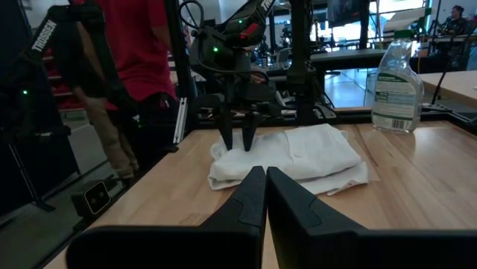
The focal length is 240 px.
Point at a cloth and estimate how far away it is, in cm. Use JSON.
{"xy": [310, 152], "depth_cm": 45.1}
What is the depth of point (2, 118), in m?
0.650
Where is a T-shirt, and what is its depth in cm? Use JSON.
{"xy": [131, 16], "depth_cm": 84.5}
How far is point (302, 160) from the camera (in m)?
0.430
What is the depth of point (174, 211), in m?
0.403
